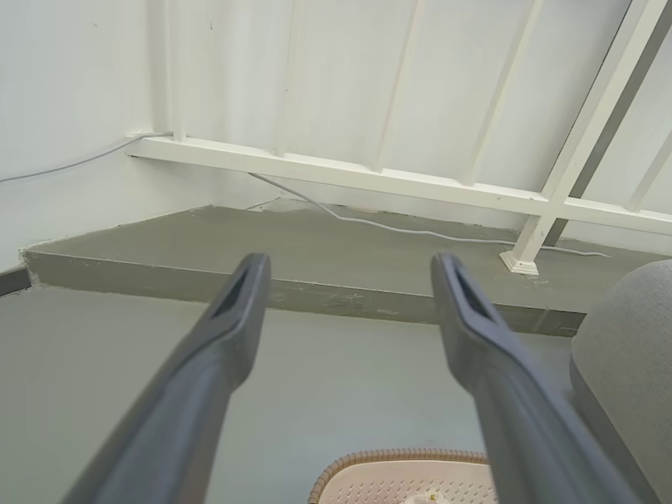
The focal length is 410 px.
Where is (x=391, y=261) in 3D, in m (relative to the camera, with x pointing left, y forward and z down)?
(-0.118, 0.859, 0.018)

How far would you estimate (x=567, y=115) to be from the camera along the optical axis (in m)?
0.87

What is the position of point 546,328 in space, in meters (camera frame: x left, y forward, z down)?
(-0.440, 0.842, 0.159)

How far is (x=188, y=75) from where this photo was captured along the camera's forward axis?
2.340 ft

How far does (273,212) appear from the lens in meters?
0.94

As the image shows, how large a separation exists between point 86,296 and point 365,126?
67.3 centimetres

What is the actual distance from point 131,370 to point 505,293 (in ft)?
2.30

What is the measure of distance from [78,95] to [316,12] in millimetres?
471

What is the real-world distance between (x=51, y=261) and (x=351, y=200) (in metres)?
0.65

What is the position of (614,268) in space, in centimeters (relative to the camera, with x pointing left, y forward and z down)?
(-70.4, 101.1, 4.2)

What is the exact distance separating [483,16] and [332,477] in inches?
33.15

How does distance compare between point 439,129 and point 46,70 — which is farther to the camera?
point 439,129

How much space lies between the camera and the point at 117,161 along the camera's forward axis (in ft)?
2.31

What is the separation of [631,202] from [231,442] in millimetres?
919

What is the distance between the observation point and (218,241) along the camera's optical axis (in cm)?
80.1

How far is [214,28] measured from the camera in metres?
0.71

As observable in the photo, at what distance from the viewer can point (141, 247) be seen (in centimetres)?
73.8

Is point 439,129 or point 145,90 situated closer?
point 145,90

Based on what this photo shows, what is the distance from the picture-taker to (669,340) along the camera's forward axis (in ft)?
1.64

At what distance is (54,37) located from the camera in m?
0.54

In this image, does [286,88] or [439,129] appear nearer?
[286,88]
